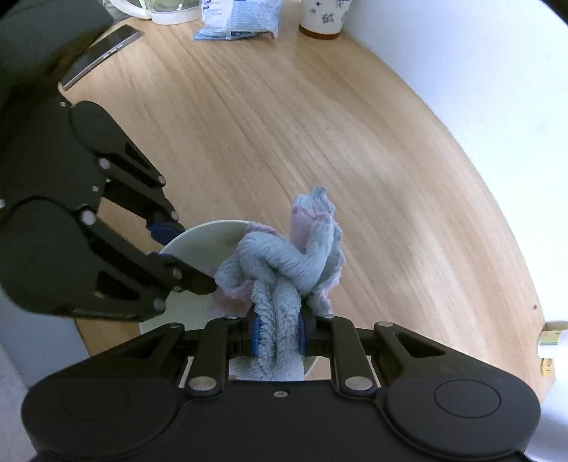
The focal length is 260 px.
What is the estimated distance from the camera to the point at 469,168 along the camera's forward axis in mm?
264

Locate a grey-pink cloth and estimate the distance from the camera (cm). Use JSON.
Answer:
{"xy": [284, 259], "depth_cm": 11.9}

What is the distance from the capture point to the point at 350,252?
0.769 feet

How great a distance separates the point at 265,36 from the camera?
12.05 inches

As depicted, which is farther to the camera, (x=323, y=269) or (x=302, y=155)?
(x=302, y=155)

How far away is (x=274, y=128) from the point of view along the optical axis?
263mm

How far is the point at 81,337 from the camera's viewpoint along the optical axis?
0.680 feet

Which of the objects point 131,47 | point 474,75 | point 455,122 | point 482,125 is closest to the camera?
point 474,75

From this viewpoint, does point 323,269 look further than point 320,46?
No

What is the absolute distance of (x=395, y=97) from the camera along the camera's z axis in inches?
11.19

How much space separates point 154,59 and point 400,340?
433 mm

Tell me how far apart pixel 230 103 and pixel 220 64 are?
0.08m

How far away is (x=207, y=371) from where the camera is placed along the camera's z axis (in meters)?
0.06

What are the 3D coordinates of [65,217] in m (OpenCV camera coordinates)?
(-0.082, -0.010, 0.079)

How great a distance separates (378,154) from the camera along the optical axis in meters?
0.26

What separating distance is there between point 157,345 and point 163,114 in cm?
28.2

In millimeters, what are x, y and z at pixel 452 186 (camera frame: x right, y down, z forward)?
(207, -67, 257)

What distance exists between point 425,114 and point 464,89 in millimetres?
78

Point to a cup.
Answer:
(321, 15)
